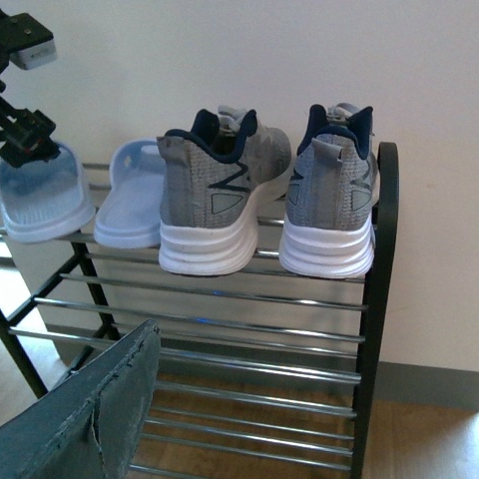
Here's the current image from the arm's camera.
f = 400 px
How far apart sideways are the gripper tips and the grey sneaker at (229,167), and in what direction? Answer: left 6.0 cm
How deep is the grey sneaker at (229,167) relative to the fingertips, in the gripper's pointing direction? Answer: 23.5 cm
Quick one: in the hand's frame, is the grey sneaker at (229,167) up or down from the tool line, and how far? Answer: down 3.8 cm
